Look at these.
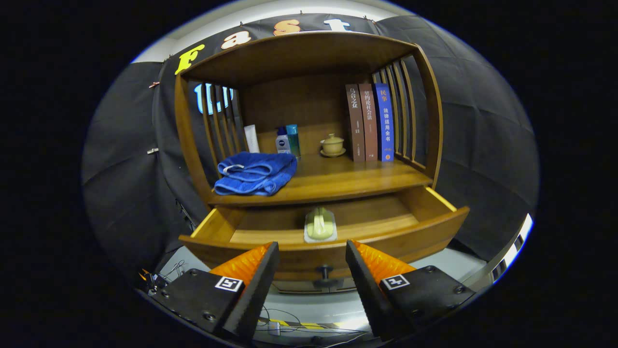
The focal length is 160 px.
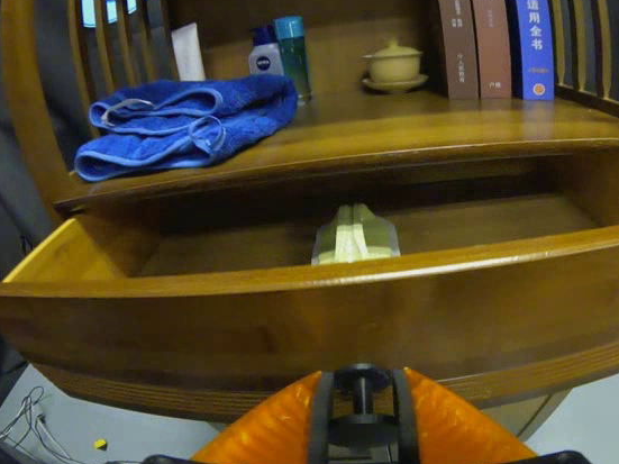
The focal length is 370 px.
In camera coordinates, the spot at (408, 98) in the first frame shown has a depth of 12 inches.
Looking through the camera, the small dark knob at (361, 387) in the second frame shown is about 5 inches away.
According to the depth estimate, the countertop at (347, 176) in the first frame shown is 15 inches from the camera.
